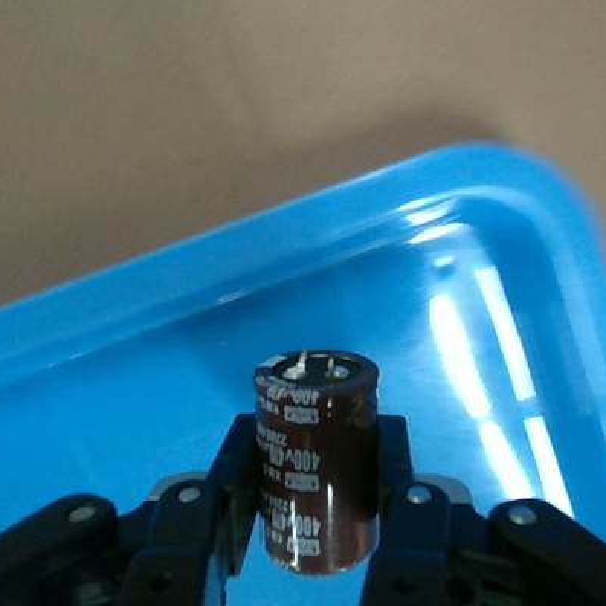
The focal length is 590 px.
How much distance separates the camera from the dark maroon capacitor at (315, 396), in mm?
128 mm
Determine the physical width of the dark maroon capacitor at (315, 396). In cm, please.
2.6 cm
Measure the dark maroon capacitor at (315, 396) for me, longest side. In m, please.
0.050 m
